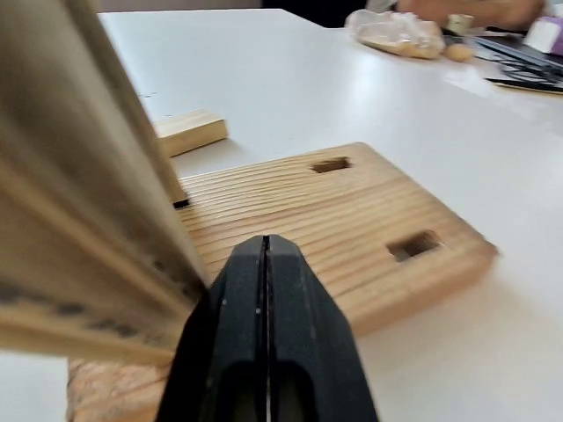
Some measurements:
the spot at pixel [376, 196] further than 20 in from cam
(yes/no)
no
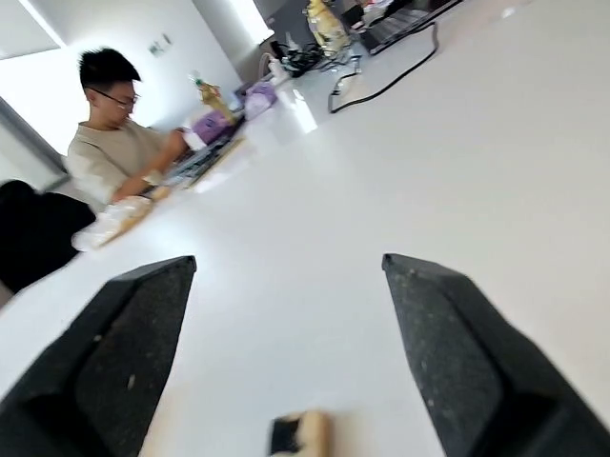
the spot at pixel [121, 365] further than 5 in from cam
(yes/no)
no
